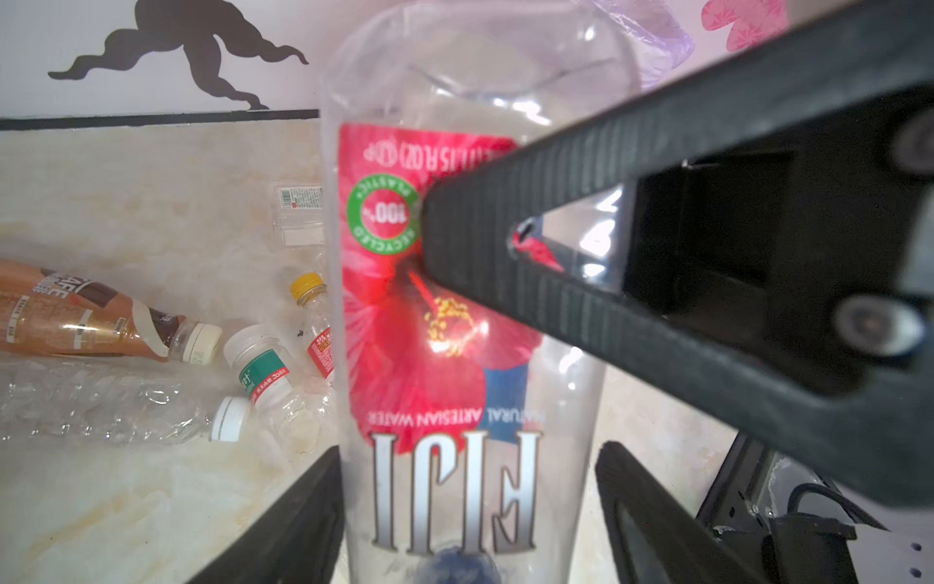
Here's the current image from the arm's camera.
Must the end effector translate rightward to align with the bottle located at [309, 290]? No.
Along the approach axis, how far is the bottle located at [309, 290] ahead of the jaws? Say it as you would aloud. Nine inches.
